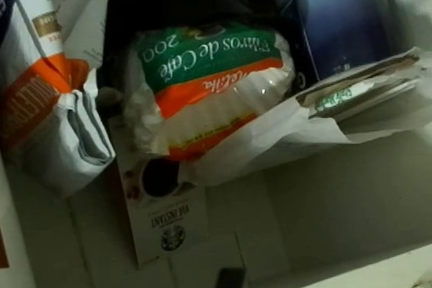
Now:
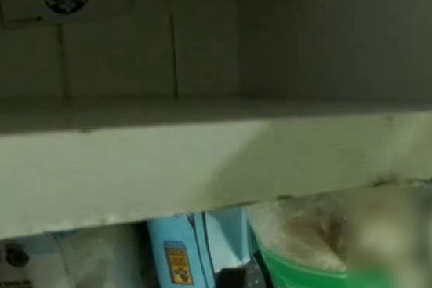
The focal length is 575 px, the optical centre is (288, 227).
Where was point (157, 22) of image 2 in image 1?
[227, 239]
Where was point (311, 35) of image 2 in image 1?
[333, 220]
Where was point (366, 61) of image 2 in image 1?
[375, 226]
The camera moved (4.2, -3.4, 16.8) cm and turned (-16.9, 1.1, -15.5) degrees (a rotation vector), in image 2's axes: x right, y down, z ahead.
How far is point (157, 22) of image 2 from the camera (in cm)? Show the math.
Same point in image 1: (227, 239)
Lens distortion: small
With the camera's turn undone = (227, 239) rotated by (16.9, -1.1, 15.5) degrees = (236, 48)
Parallax in x = 236 - 157 = 79 px
Pixels from centre = 236 - 288 = -52 px
Depth = (focal length * move right - pixels from centre * move ahead) / parallax = (575 * 4.2 - (-52) * 16.8) / 79 = (2415 - (-873.6)) / 79 = 3288.6 / 79 = 41.6 cm
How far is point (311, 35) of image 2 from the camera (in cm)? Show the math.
Same point in image 1: (333, 220)
Lens distortion: small
With the camera's turn undone = (333, 220) rotated by (16.9, -1.1, 15.5) degrees = (348, 59)
Parallax in x = 348 - 311 = 37 px
Pixels from centre = 348 - 288 = 60 px
Depth = (focal length * move right - pixels from centre * move ahead) / parallax = (575 * 4.2 - 60 * 16.8) / 37 = (2415 - 1008) / 37 = 1407 / 37 = 38.0 cm
